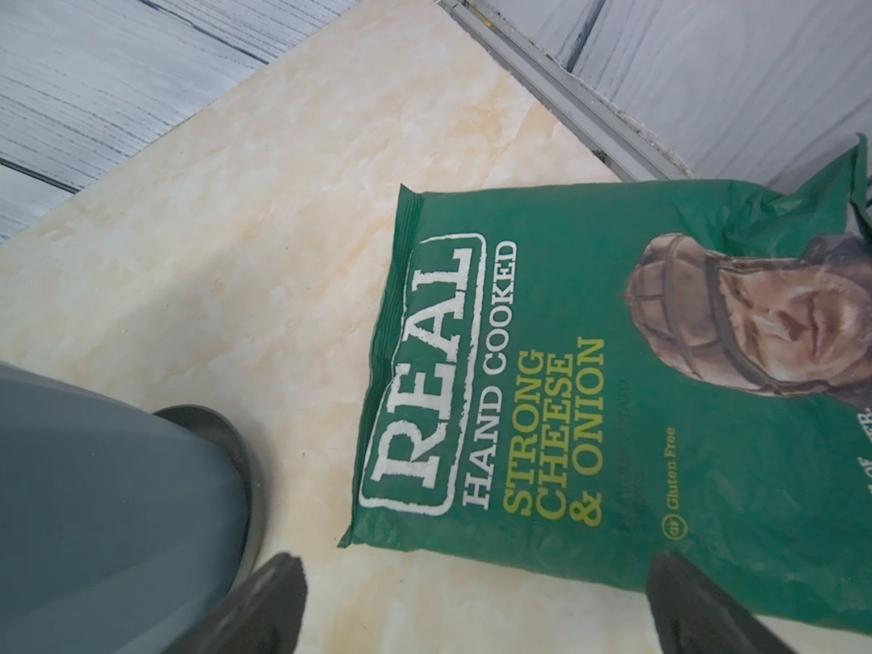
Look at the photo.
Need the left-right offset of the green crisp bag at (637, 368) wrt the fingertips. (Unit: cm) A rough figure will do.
Right: 7 centimetres
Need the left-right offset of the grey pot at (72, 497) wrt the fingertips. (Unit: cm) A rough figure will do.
Left: 13 centimetres
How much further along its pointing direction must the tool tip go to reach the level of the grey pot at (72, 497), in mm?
22 millimetres
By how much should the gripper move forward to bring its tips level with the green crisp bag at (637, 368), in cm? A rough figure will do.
7 centimetres
